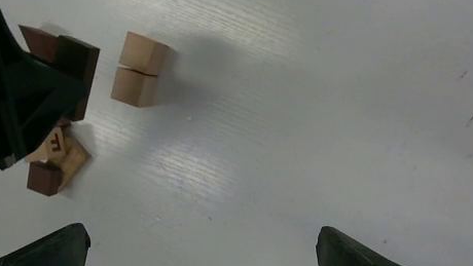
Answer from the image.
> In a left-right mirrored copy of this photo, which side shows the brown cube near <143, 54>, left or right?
Right.
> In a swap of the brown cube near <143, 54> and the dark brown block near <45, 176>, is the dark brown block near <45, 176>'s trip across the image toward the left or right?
Right.
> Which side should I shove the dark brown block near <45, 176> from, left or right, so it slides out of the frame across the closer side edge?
Right.
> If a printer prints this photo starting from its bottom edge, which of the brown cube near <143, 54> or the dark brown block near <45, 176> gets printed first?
The dark brown block.
